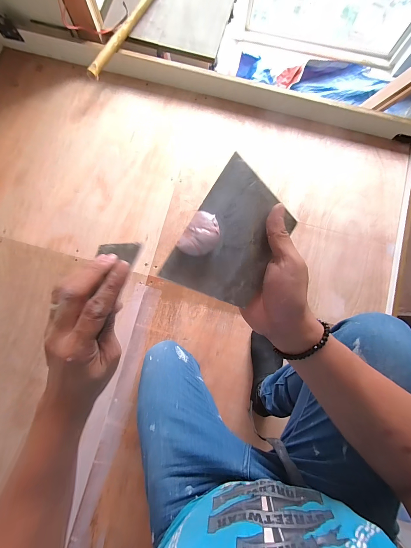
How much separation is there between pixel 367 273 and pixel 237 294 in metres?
0.742

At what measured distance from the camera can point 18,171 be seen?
856 millimetres

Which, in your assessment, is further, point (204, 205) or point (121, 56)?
point (121, 56)

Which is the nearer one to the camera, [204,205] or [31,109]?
[204,205]

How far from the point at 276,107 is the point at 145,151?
48.6 cm

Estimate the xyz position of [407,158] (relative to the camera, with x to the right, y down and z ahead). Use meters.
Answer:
(0.708, -0.403, 0.870)

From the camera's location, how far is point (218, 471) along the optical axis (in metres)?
0.435

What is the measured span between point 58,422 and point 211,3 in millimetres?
1213

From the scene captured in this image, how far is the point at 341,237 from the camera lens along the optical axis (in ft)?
2.749

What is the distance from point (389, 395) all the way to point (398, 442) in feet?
0.151

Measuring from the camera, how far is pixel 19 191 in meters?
0.841

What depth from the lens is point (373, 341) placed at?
1.095 feet

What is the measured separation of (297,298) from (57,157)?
3.151 feet

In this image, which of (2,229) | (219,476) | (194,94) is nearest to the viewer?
(219,476)

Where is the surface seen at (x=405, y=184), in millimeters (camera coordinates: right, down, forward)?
(692, -310, 861)

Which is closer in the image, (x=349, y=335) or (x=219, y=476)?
(x=349, y=335)

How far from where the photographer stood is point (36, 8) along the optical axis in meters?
0.814

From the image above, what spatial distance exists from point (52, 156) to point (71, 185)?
0.416ft

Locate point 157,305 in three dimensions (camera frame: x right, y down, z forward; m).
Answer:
(-0.155, 0.101, 0.794)

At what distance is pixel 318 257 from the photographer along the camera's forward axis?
2.719 feet

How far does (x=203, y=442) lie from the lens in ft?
1.547

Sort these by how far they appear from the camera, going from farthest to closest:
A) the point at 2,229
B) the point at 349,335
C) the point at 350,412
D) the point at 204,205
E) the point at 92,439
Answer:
the point at 2,229 > the point at 92,439 > the point at 349,335 > the point at 350,412 > the point at 204,205

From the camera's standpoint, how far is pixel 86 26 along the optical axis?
81.1cm
